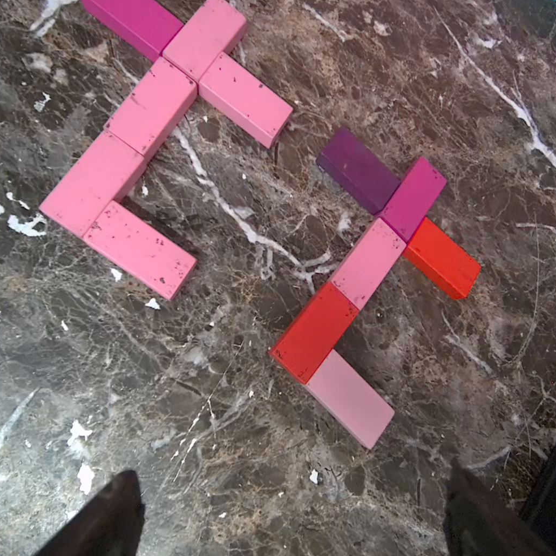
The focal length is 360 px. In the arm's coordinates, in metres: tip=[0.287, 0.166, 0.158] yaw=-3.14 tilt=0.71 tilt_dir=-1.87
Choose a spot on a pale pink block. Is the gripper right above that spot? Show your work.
Pale pink block: pixel (229, 87)
Where the gripper would land: (235, 412)
Offset right in the image ~ -0.016 m
Offset up in the image ~ 0.201 m
Image right, in the arm's axes = (cos(yaw), sin(yaw)) = (cos(-3.14), sin(-3.14)) = (-1.000, -0.002)
Image up, in the arm's axes = (-sin(yaw), cos(yaw)) = (0.002, -1.000)
Move = offset right * image right + offset up * image up = -0.016 * (-1.000, -0.002) + 0.201 * (0.002, -1.000) = (0.016, -0.201) m
Target = tip + move = (0.287, 0.166) + (0.016, -0.201) = (0.303, -0.035) m
Distance to move = sqrt(0.016**2 + (-0.201)**2) = 0.202 m
Lined up (within 0.02 m)? 0.202 >= 0.02, so no
